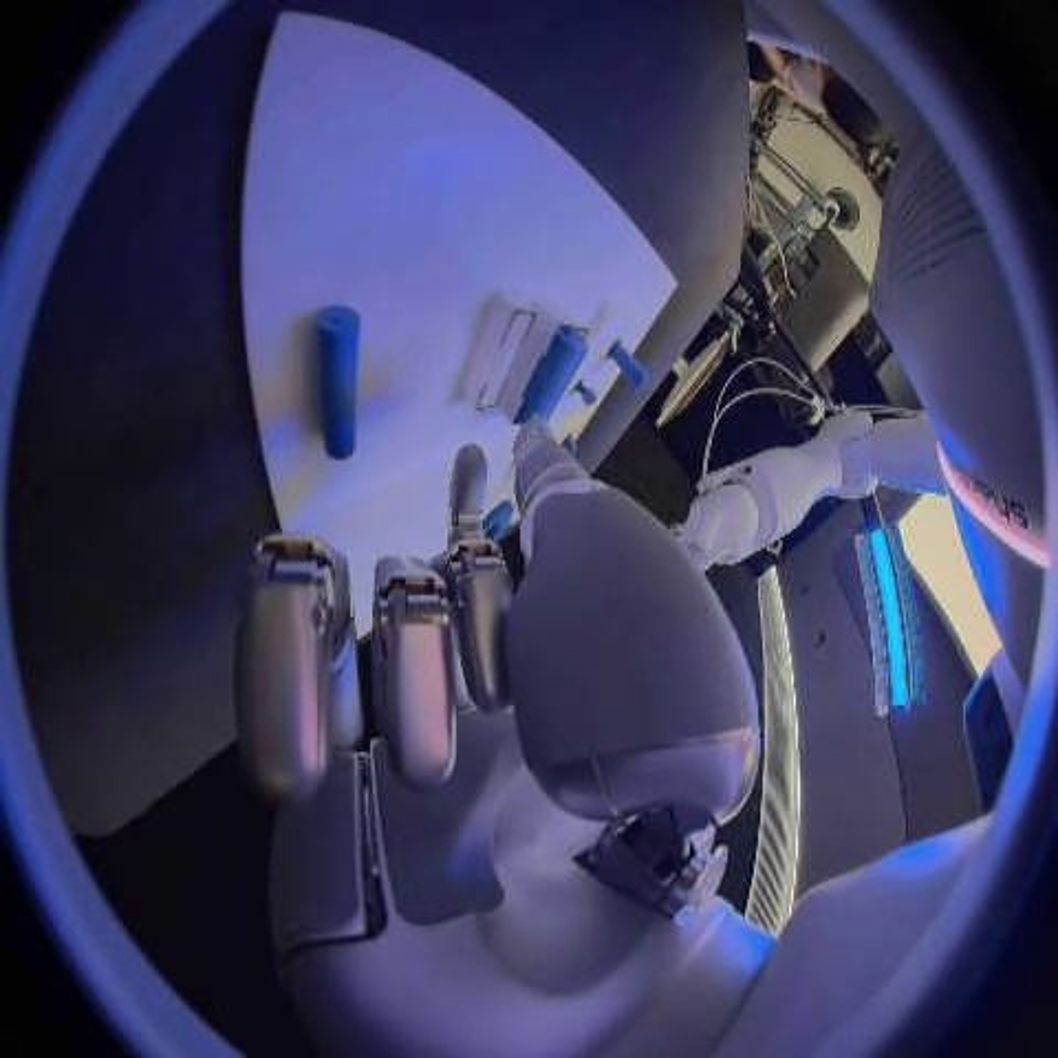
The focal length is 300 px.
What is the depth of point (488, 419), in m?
0.208
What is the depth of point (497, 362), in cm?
15.1
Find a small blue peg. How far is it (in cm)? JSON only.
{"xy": [336, 380], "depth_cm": 8.4}
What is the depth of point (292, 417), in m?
0.092
